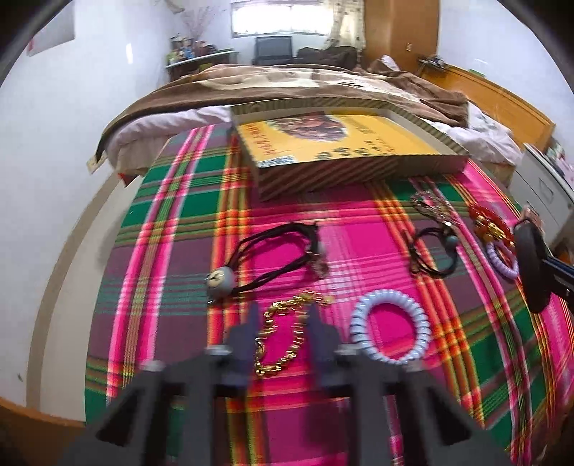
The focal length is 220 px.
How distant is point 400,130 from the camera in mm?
321

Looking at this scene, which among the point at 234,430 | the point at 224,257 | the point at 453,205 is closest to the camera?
the point at 234,430

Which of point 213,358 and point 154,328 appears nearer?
point 213,358

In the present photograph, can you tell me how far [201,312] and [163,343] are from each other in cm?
3.4

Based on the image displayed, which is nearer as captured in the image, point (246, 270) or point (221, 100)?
point (246, 270)

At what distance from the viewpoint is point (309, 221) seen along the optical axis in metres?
0.177

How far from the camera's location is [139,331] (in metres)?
0.118

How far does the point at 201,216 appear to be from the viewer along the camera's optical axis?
0.183 metres

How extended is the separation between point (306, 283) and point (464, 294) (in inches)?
5.15

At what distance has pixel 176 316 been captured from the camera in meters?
0.127

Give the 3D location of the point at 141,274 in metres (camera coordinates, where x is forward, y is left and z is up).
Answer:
(0.146, 0.111, -0.018)

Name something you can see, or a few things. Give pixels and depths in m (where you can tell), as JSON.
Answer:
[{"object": "pale blue coil band", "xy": [390, 332]}, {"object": "grey bead", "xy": [219, 281], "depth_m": 0.129}, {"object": "black hair tie", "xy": [432, 251]}, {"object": "gold chain bracelet", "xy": [287, 333]}]

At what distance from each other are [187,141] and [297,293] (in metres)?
0.300

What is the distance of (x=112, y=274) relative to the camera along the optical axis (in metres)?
0.145

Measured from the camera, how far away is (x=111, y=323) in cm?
11.8

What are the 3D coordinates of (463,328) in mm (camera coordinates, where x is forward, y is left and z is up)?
(113, -130, -57)

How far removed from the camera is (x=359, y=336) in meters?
0.112

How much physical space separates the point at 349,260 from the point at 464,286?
105 millimetres
